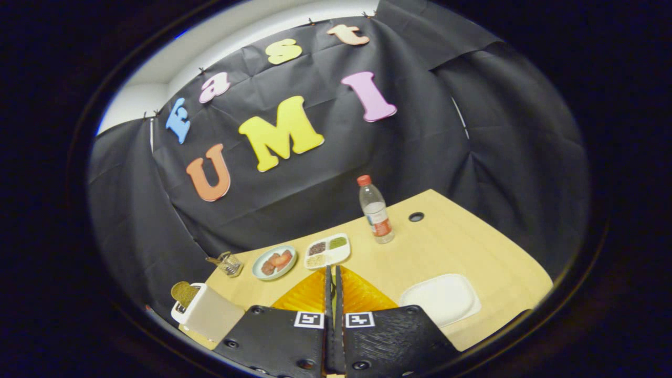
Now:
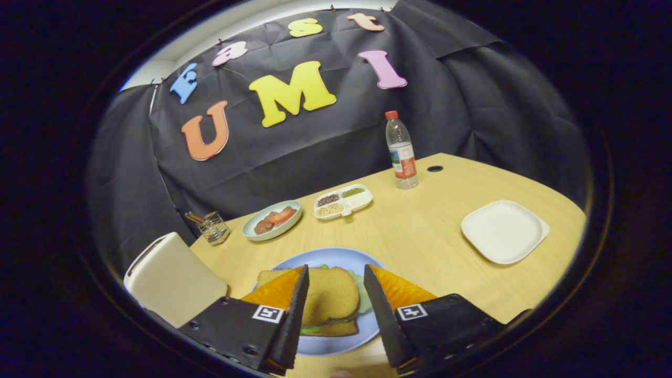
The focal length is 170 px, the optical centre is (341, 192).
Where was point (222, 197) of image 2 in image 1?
[233, 232]
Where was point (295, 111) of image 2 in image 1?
[286, 155]
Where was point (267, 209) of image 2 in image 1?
[270, 251]
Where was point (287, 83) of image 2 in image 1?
[274, 124]
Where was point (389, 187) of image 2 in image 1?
[369, 239]
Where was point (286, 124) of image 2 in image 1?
[280, 168]
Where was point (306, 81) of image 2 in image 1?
[292, 121]
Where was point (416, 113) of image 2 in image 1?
[408, 141]
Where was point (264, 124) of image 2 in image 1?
[260, 169]
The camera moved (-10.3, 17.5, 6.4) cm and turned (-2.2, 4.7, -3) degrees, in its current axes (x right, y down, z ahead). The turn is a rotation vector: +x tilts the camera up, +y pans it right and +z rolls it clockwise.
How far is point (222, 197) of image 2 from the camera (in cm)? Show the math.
Same point in image 1: (233, 232)
Lens distortion: too large to triangulate
Depth by eye ~ 71.0 cm
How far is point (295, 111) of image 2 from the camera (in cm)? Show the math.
Same point in image 1: (286, 155)
Lens distortion: too large to triangulate
Depth by eye ~ 66.1 cm
